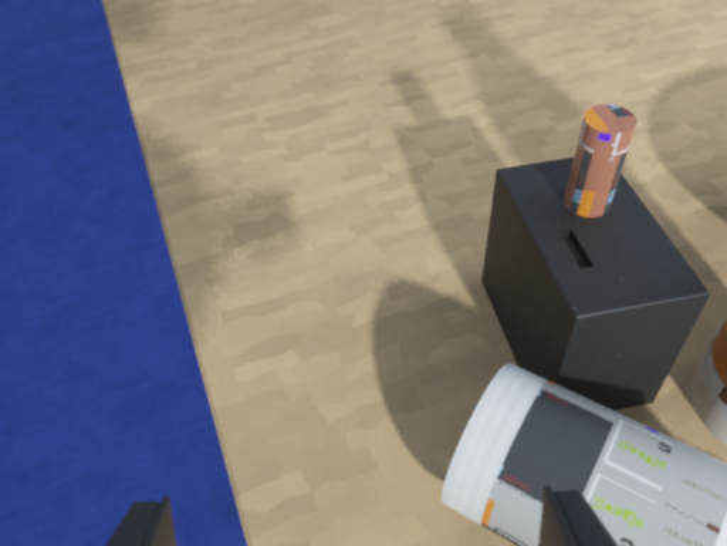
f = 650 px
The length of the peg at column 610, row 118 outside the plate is 4 centimetres.
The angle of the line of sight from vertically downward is 43°.
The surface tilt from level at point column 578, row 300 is 1°.
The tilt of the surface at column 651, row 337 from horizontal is 90°.
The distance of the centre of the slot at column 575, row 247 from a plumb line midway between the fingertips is 15 centimetres.
